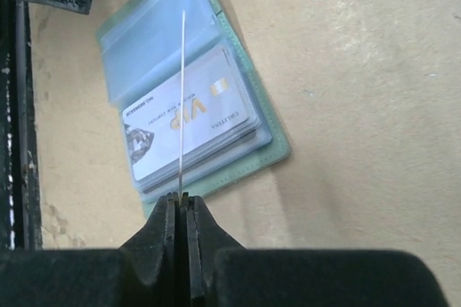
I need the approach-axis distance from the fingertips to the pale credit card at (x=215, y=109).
Approximately 8.6 centimetres

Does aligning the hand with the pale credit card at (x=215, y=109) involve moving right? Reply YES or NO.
YES

